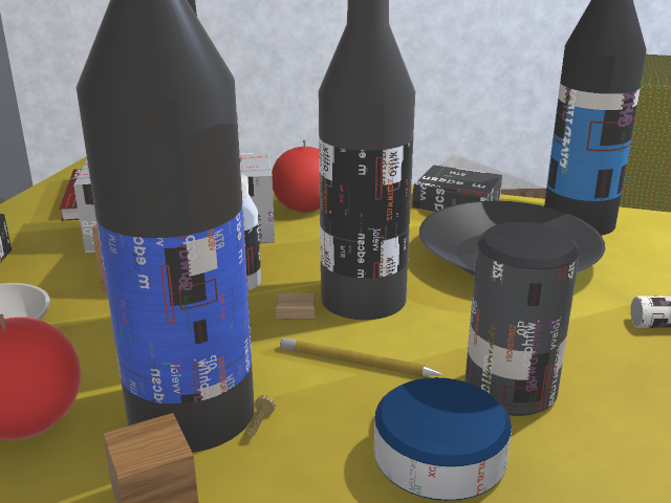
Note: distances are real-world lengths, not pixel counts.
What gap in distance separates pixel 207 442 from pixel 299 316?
6.72 inches

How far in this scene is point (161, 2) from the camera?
1.315ft

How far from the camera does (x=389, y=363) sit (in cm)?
57.7

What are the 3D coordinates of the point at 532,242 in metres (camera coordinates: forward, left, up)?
(0.501, -0.128, 0.006)

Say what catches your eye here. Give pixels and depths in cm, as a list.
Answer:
- pen (358, 357): 58.4 cm
- box (454, 188): 84.1 cm
- bolt (262, 409): 52.5 cm
- block (151, 462): 42.9 cm

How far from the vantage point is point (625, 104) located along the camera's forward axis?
2.418 ft

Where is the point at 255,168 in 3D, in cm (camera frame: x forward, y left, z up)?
(76.8, 8.0, 8.4)

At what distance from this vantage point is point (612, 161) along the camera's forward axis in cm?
76.2

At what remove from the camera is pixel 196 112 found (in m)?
0.409

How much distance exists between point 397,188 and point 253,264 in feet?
0.527

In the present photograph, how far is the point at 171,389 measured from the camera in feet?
1.564

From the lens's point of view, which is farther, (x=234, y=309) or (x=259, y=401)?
(x=259, y=401)

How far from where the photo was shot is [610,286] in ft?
2.295

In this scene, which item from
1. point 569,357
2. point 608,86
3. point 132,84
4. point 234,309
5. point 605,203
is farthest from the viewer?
point 605,203

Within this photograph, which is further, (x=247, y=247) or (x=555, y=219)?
(x=555, y=219)

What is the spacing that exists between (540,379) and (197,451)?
23.3 cm

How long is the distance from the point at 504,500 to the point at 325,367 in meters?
0.177

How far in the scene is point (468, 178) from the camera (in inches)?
34.14
